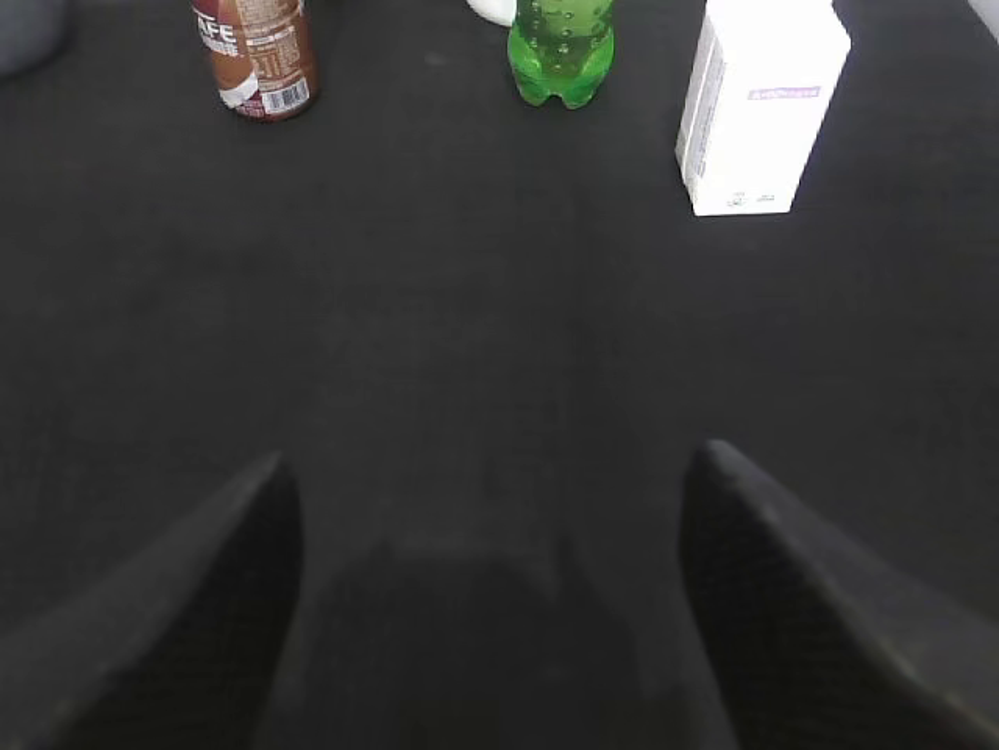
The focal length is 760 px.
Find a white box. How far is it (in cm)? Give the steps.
Pixel: (762, 103)
Edges: (688, 91), (823, 121)
Size in the image = sqrt((823 - 688)**2 + (121 - 91)**2) = 138 px
Real size ~ 6.3 cm
Distance = focal length * real size / size in the image = 760 * 6.3 / 138 = 34.7 cm
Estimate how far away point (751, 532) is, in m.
0.09
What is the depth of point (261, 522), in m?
0.10
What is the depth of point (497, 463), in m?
0.30
